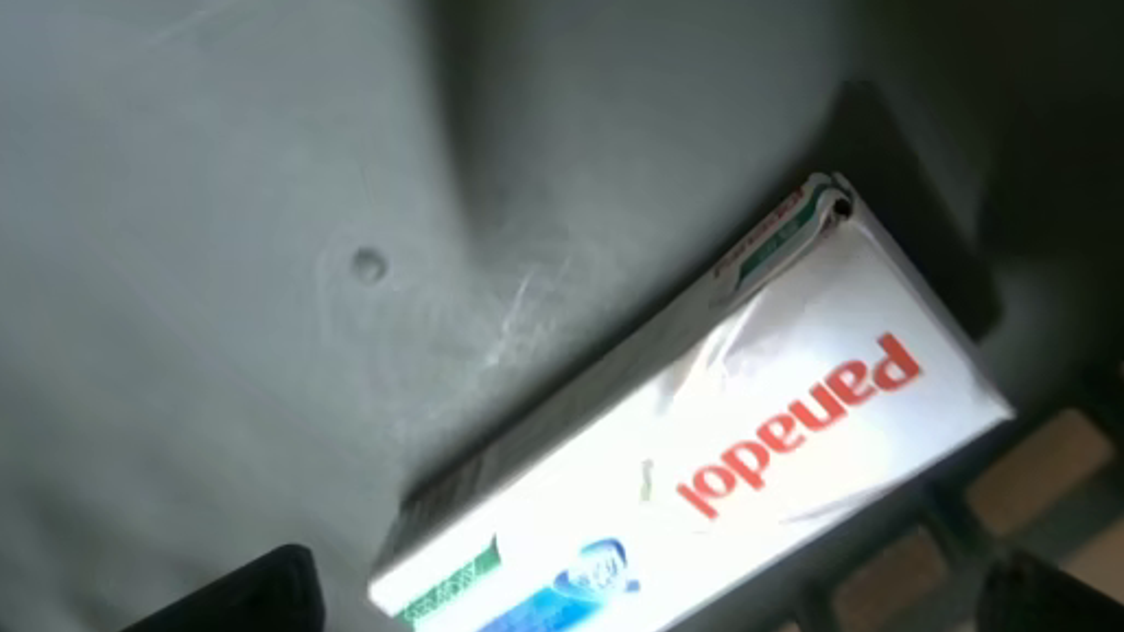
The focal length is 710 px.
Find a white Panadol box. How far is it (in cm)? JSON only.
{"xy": [703, 466], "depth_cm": 13.0}
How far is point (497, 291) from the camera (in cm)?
13.8
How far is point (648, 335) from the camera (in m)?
0.135
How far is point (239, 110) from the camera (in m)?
0.123
